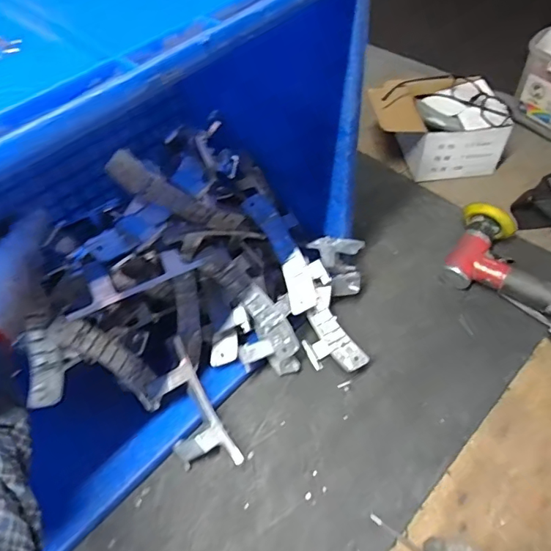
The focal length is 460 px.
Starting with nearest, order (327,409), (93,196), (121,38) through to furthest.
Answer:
(121,38)
(327,409)
(93,196)

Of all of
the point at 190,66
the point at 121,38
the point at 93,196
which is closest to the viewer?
the point at 190,66

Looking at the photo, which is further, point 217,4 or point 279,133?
point 279,133

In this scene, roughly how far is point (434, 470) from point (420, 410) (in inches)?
2.48

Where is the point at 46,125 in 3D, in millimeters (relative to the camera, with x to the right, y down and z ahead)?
(-112, -74, 217)

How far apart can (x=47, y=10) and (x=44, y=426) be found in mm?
411

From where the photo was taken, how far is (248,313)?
1.707 feet

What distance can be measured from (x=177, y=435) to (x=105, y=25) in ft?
1.322

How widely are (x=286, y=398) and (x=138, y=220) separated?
0.265 metres

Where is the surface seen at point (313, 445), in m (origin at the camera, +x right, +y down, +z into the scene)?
(0.042, 0.185, 0.520)

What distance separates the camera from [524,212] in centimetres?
68.3

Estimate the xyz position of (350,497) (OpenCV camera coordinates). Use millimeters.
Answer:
(76, 224, 488)

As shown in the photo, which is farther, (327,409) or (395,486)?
(327,409)

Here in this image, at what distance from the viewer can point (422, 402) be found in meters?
0.539

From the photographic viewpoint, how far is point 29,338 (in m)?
0.465

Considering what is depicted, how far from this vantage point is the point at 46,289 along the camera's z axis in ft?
1.485

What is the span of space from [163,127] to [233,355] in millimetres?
309

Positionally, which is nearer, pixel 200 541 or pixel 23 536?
pixel 23 536

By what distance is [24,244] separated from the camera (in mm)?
423

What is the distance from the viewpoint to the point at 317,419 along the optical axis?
535mm

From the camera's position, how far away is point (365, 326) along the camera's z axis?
1.941 feet

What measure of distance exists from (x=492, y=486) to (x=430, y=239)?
322mm

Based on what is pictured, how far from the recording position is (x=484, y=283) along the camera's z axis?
601 mm
